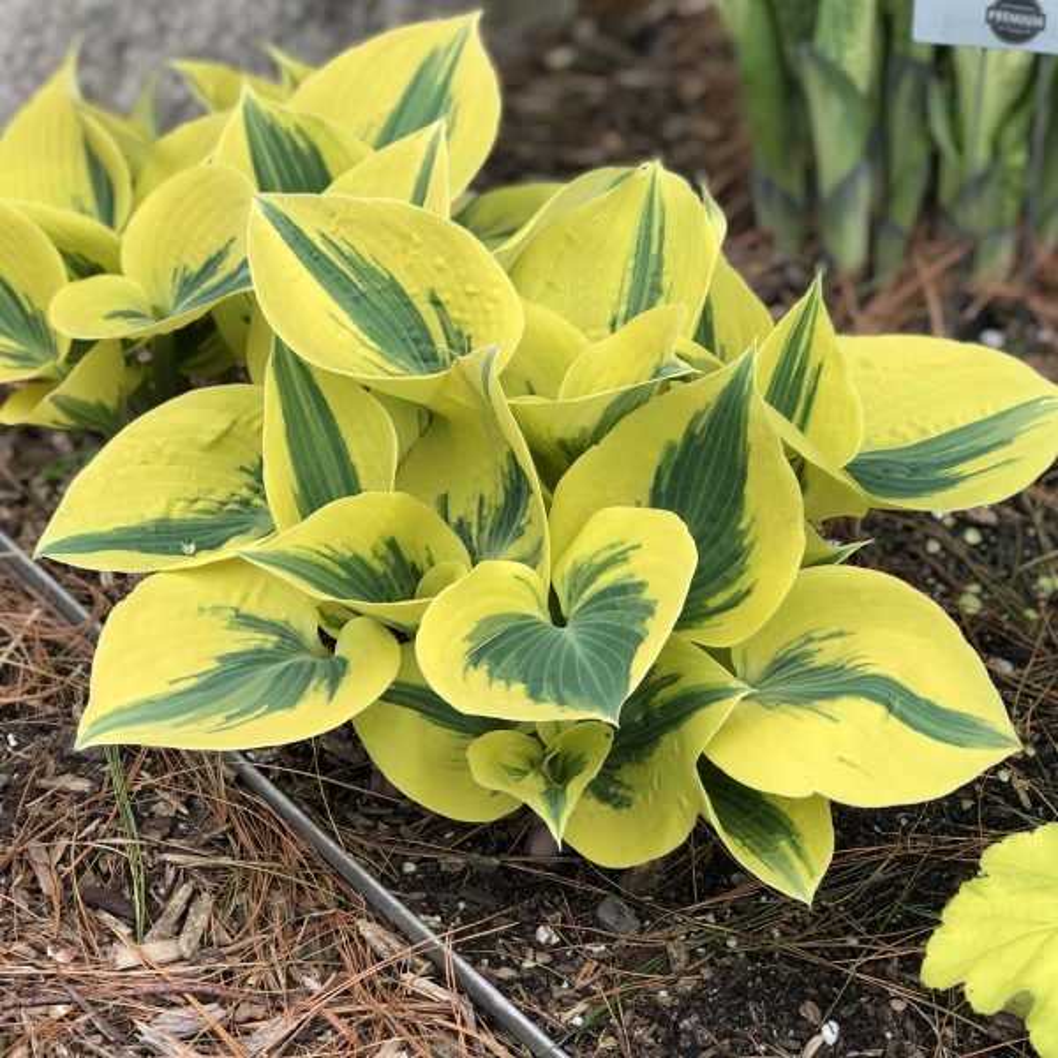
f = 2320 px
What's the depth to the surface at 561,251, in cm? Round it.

107 centimetres.

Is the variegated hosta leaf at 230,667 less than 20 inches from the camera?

No

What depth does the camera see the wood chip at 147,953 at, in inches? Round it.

It's roughly 40 inches from the lens.

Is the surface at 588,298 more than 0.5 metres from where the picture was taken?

Yes

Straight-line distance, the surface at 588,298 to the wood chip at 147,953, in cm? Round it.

It comes to 35 centimetres.

